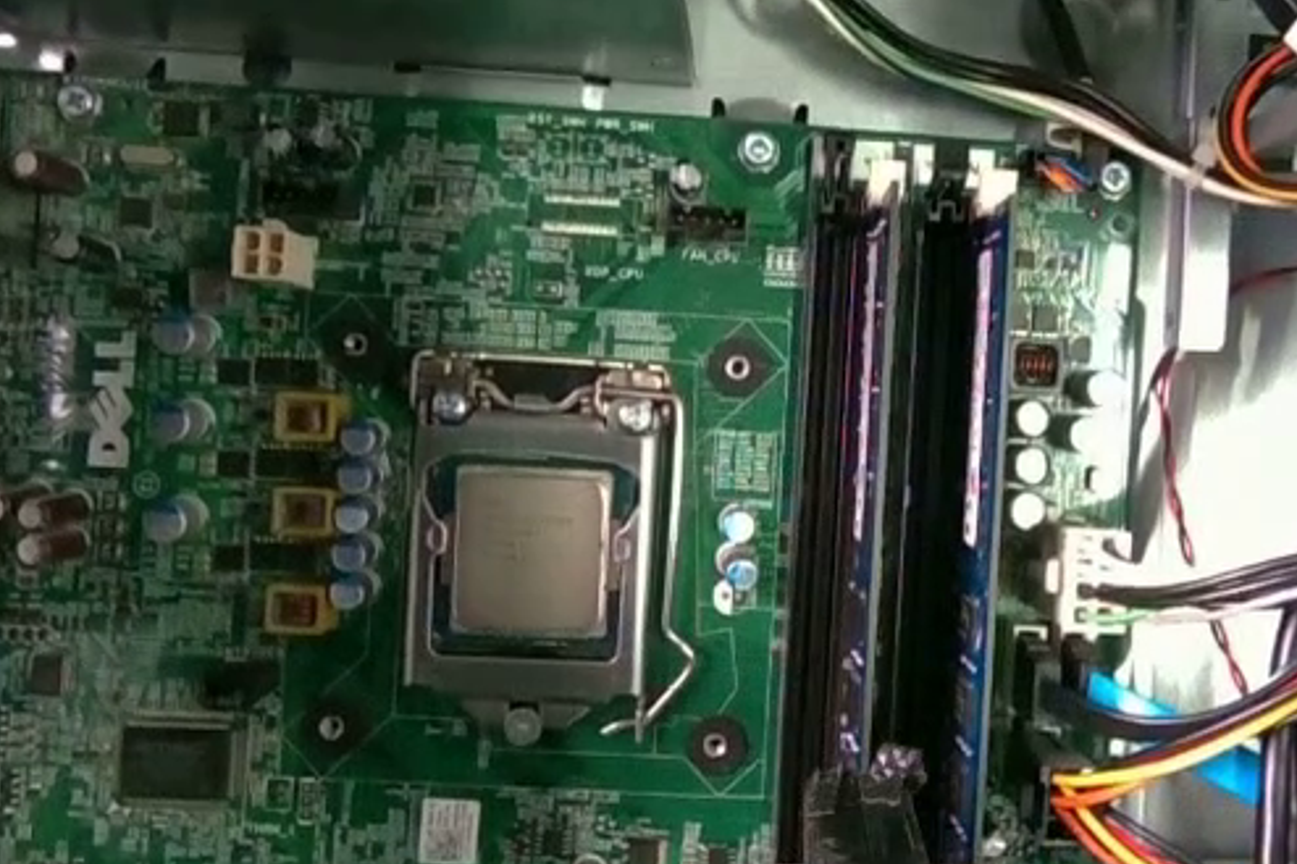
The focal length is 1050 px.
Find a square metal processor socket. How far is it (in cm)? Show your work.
Location: (531, 526)
Edges: (527, 637), (534, 469)
Size in pixels = √((534 − 527)² + (637 − 469)²) = 168 px
Actual size ≈ 3.2 cm
Distance = focal length × actual size ÷ size in pixels = 1050 × 3.2 ÷ 168 = 20.0 cm
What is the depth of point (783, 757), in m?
0.205
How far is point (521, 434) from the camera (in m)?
0.201
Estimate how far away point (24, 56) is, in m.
0.207
